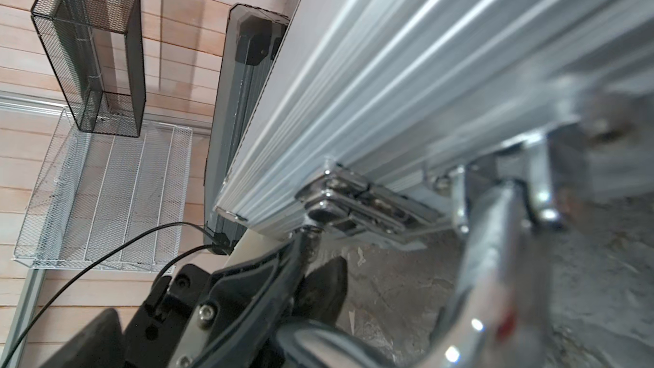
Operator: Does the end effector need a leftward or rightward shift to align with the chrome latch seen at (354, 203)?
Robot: right
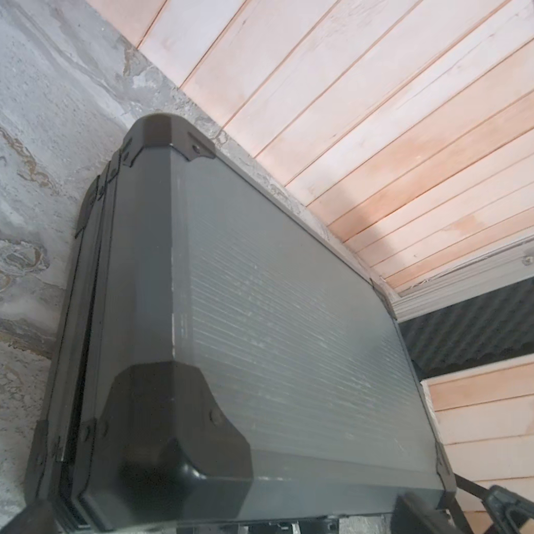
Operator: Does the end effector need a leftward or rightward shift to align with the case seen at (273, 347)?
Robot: right
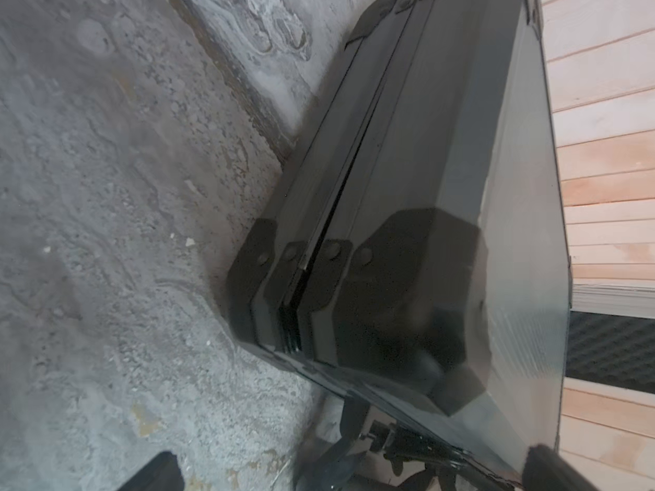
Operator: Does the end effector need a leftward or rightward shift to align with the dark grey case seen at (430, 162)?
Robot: right
